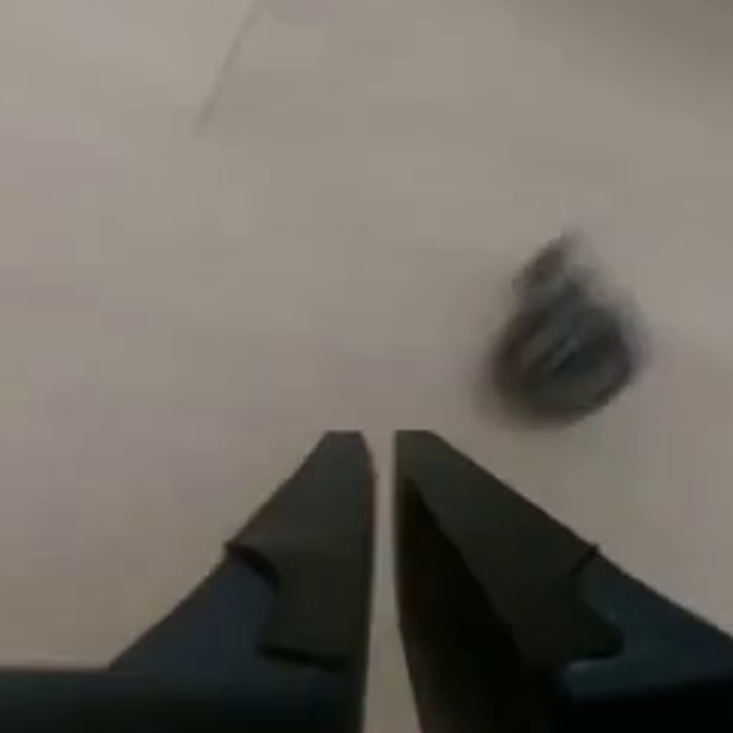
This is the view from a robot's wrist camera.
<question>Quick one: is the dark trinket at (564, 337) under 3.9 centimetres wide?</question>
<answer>yes</answer>
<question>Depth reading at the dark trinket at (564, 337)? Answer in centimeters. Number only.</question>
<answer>15.2</answer>
